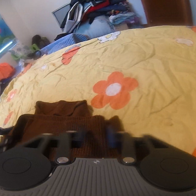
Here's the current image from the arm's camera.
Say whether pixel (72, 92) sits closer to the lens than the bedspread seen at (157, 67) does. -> nope
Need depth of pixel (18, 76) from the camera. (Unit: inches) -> 24.6 in
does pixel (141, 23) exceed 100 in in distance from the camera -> nope
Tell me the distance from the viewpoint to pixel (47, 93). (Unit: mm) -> 324 mm
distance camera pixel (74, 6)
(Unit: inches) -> 49.8 in
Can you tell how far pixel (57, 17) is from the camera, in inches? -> 75.0 in
